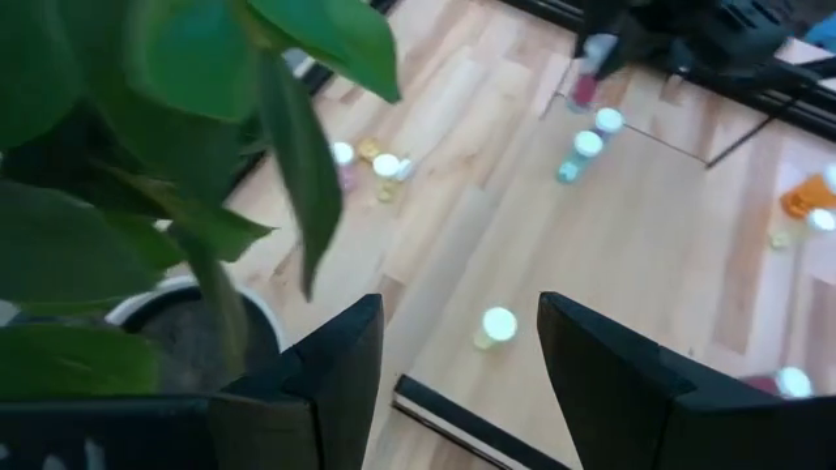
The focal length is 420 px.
Q: Which way, left or right, should the view swing so the shot moves off the orange bottle @ (811, 196) and onto the white cap @ (498, 319)?
A: Left.
Q: After a horizontal flip of the picture, would the white cap @ (498, 319) sit further to the left or right than the orange bottle @ (811, 196)?
A: Right.
Q: Suppose the photo is turned upside down. Does the white cap @ (498, 319) end up nearer the bottom than the orange bottle @ (811, 196)?
A: No.
Q: Suppose we store range-from-camera for the orange bottle @ (811, 196) and the white cap @ (498, 319). Which gets the minimum of the two ranges, the orange bottle @ (811, 196) or the white cap @ (498, 319)?
A: The white cap.
Q: Suppose the image is mirrored top-to-bottom; is the white cap @ (498, 319) then positioned lower in it than the orange bottle @ (811, 196)?
A: No.
